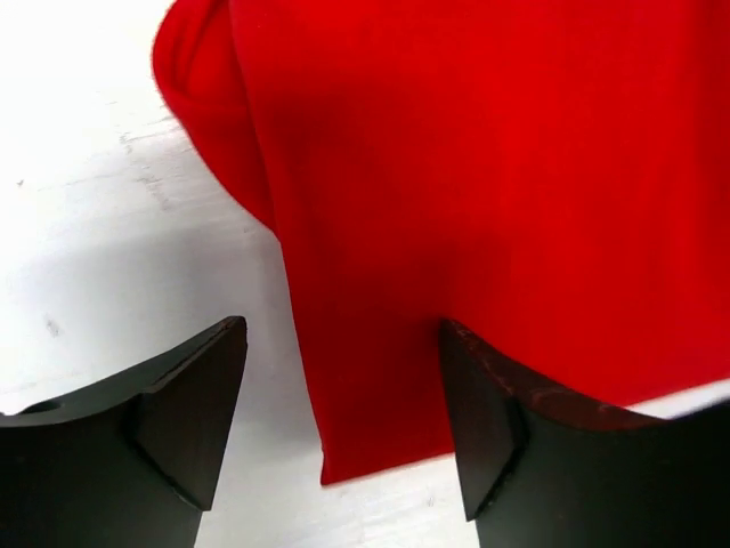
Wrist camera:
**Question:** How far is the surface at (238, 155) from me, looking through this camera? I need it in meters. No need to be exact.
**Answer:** About 0.14 meters.

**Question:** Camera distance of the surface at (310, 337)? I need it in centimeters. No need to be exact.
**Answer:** About 15 centimeters.

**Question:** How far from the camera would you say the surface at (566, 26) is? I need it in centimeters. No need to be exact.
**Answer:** About 15 centimeters.

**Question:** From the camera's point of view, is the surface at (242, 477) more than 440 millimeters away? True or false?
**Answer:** False.

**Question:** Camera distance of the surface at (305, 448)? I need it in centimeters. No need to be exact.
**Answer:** About 20 centimeters.

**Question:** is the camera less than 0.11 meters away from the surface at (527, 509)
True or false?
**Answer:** True.

